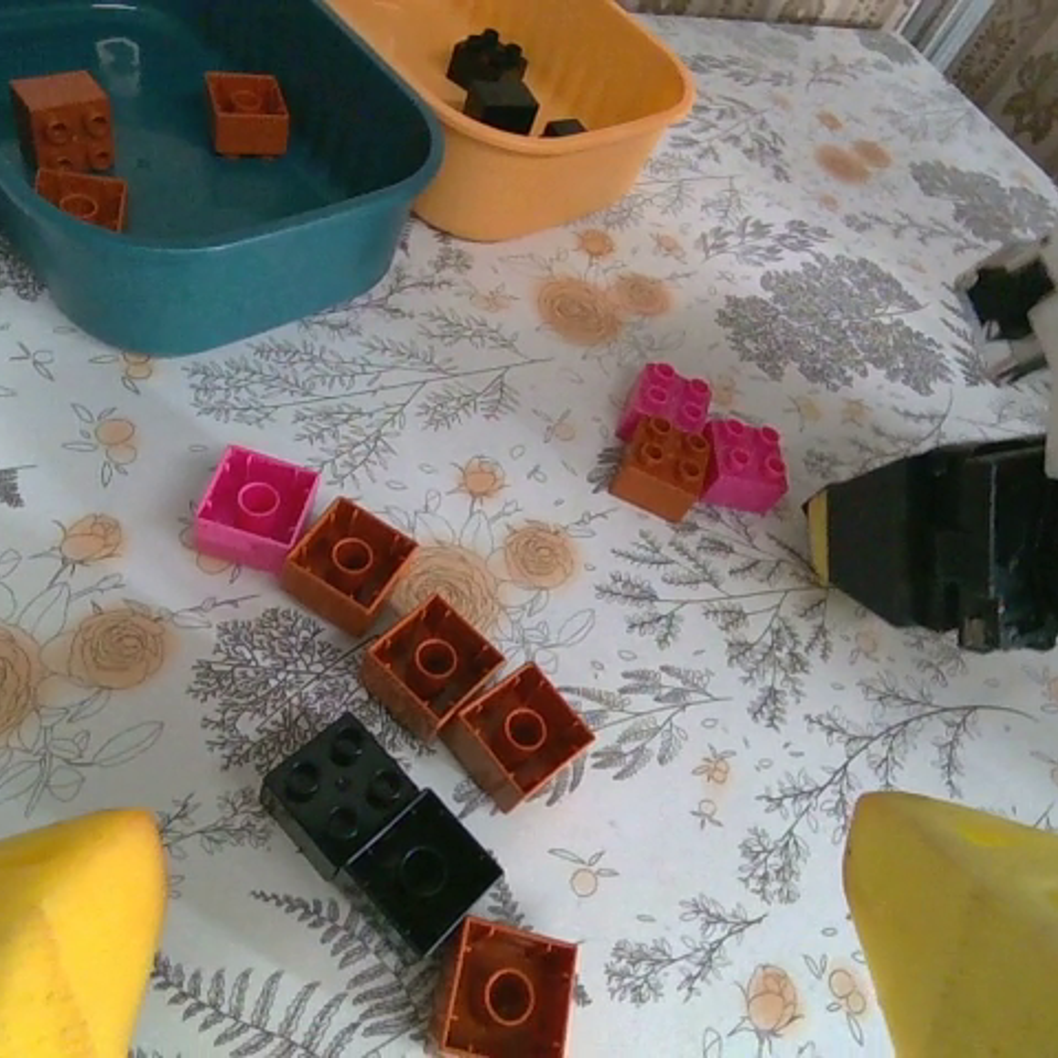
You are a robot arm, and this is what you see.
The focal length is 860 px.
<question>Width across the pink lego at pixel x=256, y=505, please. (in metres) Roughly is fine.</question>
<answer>0.03</answer>
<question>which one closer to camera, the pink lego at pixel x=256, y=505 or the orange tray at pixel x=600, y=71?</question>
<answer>pink lego</answer>
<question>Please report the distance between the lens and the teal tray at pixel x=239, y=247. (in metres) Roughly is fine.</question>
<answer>0.27</answer>
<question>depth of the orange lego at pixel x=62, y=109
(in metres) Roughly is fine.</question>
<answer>0.33</answer>
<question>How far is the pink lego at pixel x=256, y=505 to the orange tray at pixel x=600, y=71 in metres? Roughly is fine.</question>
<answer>0.33</answer>
